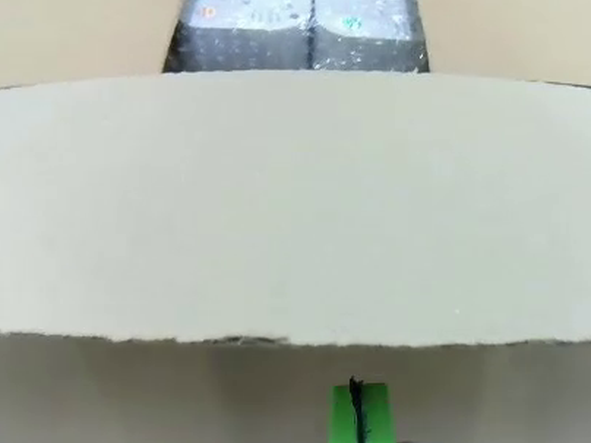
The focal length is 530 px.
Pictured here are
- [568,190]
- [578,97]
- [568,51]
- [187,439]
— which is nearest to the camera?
[568,190]

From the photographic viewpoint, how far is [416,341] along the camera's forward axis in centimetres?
9.9

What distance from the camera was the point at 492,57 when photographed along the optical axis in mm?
201

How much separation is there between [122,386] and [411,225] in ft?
0.617

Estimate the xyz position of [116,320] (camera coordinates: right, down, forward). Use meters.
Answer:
(-0.036, 0.019, 0.100)

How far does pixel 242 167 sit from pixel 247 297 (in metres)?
0.046

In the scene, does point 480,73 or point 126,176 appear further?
point 480,73

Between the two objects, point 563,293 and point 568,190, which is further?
point 568,190

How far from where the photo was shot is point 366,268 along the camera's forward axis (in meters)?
0.110

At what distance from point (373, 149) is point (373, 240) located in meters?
0.036

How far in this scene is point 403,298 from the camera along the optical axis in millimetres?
105

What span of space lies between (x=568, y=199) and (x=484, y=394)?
5.62 inches

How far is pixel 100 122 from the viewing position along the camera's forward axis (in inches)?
6.54

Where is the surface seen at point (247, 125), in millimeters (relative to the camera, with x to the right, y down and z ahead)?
(-14, -29, 156)

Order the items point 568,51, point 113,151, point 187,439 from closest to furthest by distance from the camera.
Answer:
1. point 113,151
2. point 568,51
3. point 187,439

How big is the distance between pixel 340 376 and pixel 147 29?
0.182 m

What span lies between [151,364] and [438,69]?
0.191m

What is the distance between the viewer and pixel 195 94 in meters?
0.173

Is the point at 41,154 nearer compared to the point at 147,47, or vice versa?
the point at 41,154

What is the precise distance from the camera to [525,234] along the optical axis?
0.117 meters

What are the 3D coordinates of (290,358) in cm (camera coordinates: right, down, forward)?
(-0.3, 6.6, 25.0)

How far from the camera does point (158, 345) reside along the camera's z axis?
25.6cm

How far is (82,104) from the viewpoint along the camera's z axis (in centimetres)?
17.8
